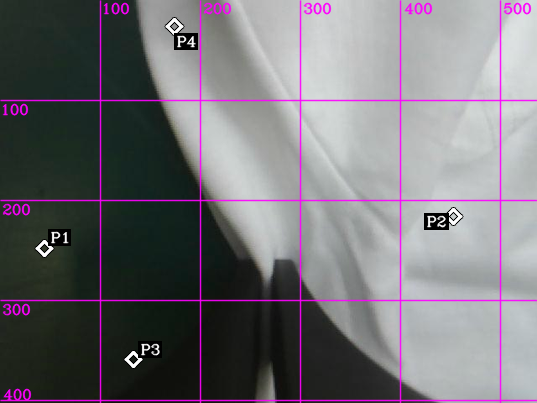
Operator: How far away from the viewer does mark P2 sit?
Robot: 13.1 cm
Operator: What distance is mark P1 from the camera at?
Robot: 11.1 cm
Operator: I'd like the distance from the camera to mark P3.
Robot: 11.9 cm
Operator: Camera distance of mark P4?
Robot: 11.0 cm
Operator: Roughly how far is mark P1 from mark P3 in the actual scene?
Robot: 4.0 cm
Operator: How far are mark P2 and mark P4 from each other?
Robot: 10.0 cm
